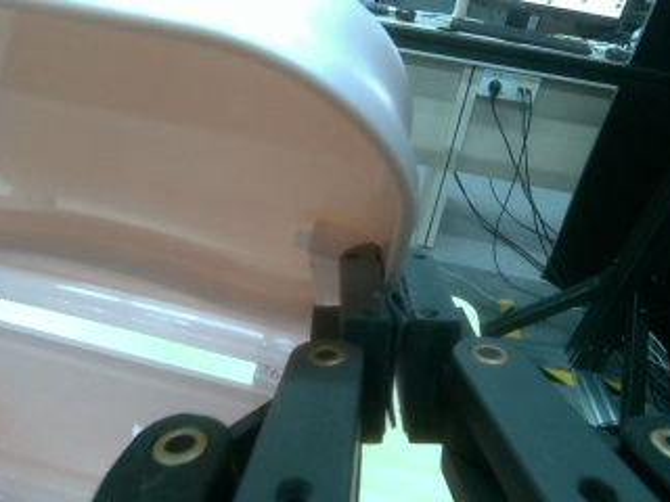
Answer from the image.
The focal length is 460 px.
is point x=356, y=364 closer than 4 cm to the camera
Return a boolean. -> False
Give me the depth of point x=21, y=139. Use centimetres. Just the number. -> 18.4
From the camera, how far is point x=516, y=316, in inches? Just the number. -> 47.8
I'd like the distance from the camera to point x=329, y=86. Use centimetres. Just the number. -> 7.5
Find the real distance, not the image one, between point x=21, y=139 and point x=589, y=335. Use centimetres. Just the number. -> 129.5
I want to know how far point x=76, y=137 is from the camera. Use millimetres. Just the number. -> 179
